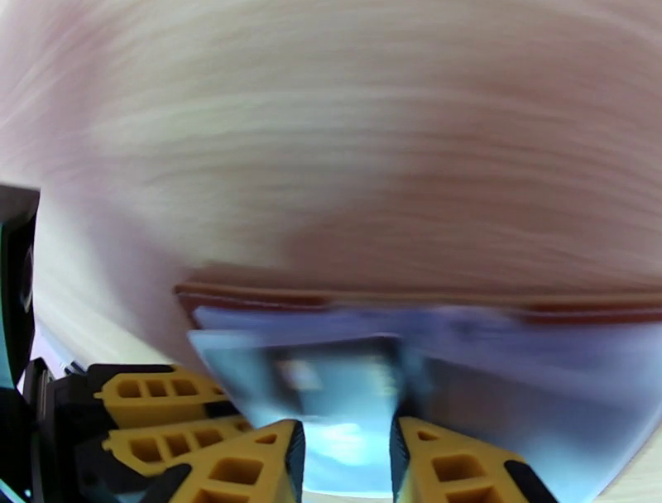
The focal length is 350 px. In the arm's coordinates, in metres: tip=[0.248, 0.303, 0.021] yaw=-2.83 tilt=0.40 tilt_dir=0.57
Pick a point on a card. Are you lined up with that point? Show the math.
Card: pixel (332, 388)
Spot straight below the gripper: (356, 417)
Error right in the picture ≈ -0.008 m
Error up in the picture ≈ 0.011 m
Picture right, in the arm's axes = (cos(yaw), sin(yaw)) = (cos(-2.83), sin(-2.83)) = (-0.952, -0.307)
Picture up, in the arm's axes = (-sin(yaw), cos(yaw)) = (0.307, -0.952)
Move = error right × picture right + error up × picture up = -0.008 × (-0.952, -0.307) + 0.011 × (0.307, -0.952) = (0.011, -0.008) m
New position = tip + move = (0.248, 0.303) + (0.011, -0.008) = (0.259, 0.295) m
Length of the move = √(0.011² + (-0.008)²) = 0.014 m
Lined up (within 0.02 m)? 0.014 < 0.02, so yes
